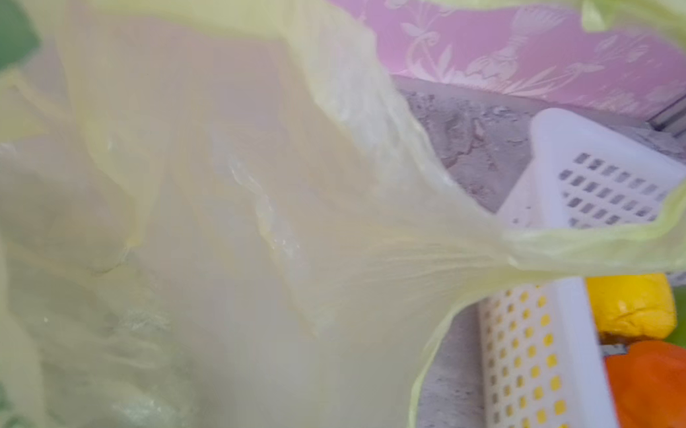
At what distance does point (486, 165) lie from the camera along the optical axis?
0.461m

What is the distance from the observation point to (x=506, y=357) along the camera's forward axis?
0.299 metres

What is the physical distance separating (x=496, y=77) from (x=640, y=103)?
0.245 metres

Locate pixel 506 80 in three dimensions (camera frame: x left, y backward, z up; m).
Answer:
(-0.175, -0.567, 0.142)

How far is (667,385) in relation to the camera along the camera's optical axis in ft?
0.988

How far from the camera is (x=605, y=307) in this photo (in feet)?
1.085

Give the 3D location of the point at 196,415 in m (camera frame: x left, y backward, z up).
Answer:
(0.076, -0.220, -0.097)

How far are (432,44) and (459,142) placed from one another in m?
0.101

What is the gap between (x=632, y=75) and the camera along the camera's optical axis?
632 millimetres

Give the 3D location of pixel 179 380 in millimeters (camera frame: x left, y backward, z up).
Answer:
(86, -223, -82)

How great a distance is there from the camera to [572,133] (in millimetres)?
325

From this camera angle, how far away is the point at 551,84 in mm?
598

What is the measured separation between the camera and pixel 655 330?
334 millimetres

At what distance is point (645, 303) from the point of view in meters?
0.331

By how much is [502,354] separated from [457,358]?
29 mm
